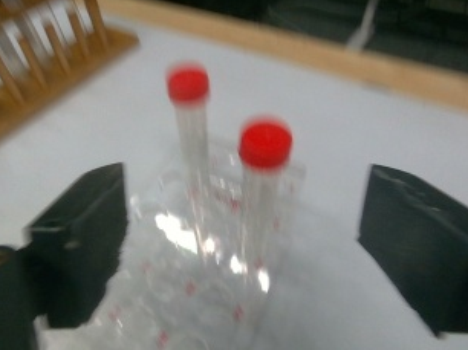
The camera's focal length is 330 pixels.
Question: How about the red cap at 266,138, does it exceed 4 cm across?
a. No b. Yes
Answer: a

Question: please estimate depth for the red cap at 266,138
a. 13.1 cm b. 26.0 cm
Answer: a

